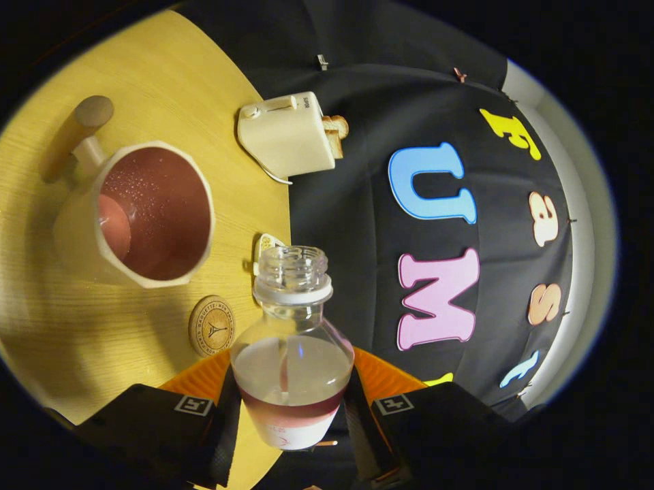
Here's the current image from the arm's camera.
- Can you tell how far the spot at (330,219) is from the camera (millimetres)? Reply in plain English.
- From the lens, the spot at (330,219) is about 682 mm away.
- How far away from the viewer does the bottle at (290,320) sit (millimetres)? Reply in plain English.
- The bottle at (290,320) has a depth from the camera of 90 mm.
- Range to the spot at (357,145) (millimetres)? Reply in plain English.
- Measured from the camera, the spot at (357,145) is 687 mm away.
- Say the depth of the spot at (447,363). I need it in millimetres. Reply in plain English.
- The distance from the camera to the spot at (447,363) is 601 mm.
- Who's closer to the camera, the spot at (291,130) or the spot at (354,393)? Reply in plain English.
- The spot at (291,130) and the spot at (354,393) differ in depth, and the closer of them is the spot at (354,393).
- Give the depth of the spot at (317,135) relative to the camera. I need it in millimetres. Reply in plain English.
- The spot at (317,135) lies at roughly 349 mm from the camera.
- Say the depth of the spot at (188,286). I need it in millimetres. Reply in plain English.
- As far as I can tell, the spot at (188,286) is 207 mm from the camera.
